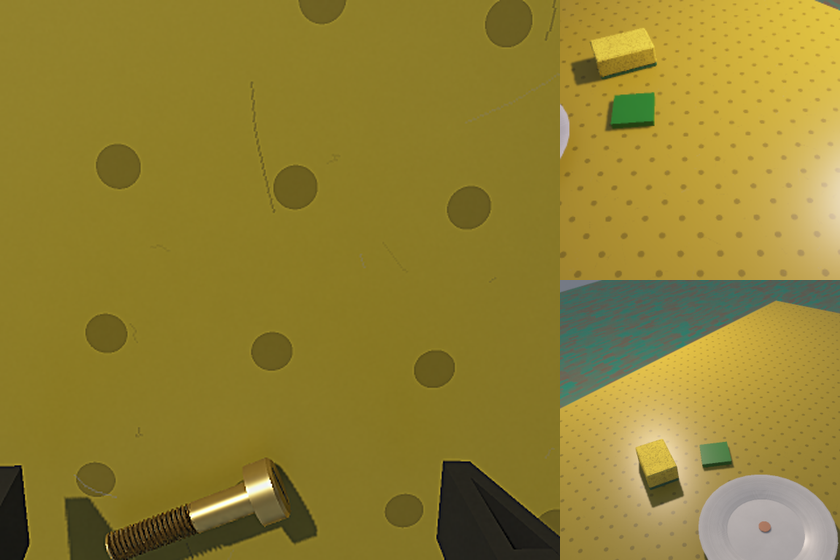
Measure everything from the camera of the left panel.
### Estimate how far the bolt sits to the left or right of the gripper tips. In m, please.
left: 0.005 m

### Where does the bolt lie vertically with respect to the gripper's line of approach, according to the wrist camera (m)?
down: 0.005 m

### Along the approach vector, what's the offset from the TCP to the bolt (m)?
0.005 m

